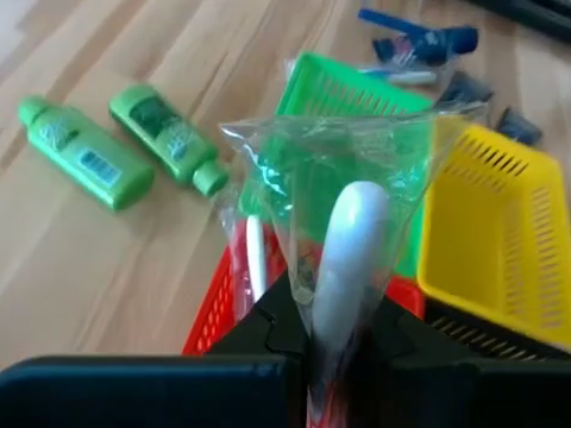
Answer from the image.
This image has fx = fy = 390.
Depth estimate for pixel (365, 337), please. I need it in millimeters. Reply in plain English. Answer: From the lens, pixel (365, 337) is about 67 mm away.
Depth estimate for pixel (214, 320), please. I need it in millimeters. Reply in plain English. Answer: From the lens, pixel (214, 320) is about 195 mm away.
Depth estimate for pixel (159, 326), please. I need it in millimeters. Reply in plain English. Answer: From the lens, pixel (159, 326) is about 230 mm away.
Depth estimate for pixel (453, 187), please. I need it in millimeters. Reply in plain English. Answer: From the lens, pixel (453, 187) is about 337 mm away.
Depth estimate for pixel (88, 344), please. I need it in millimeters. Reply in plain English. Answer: From the lens, pixel (88, 344) is about 216 mm away.
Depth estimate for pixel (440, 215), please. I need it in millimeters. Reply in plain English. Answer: From the lens, pixel (440, 215) is about 325 mm away.
